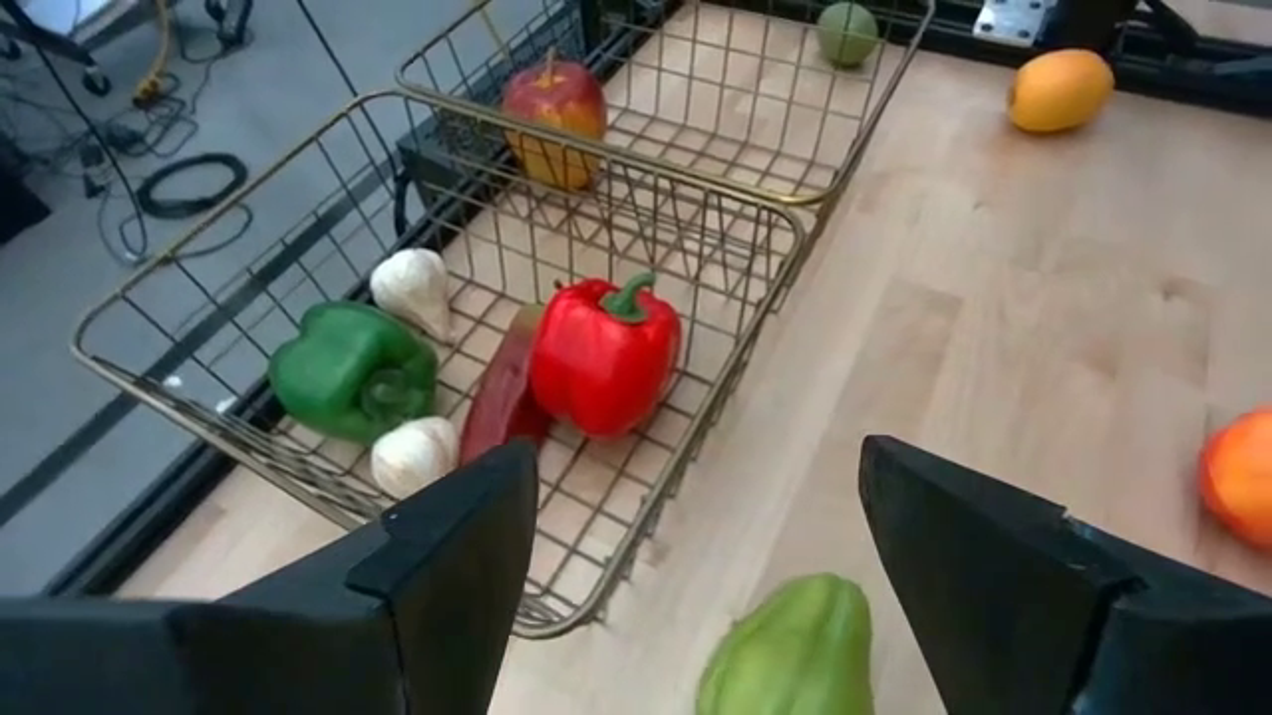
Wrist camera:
If the green pepper seen at <352, 368> were moved halfway toward the red pepper seen at <603, 358>, would it then be left of the red pepper seen at <603, 358> in the camera's view? Answer in JSON. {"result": "yes"}
If a robot asked for the item further right, in the camera's view, chose wrongly, which did it take, the green pepper seen at <352, 368> or the red pepper seen at <603, 358>? Answer in JSON. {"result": "the green pepper"}
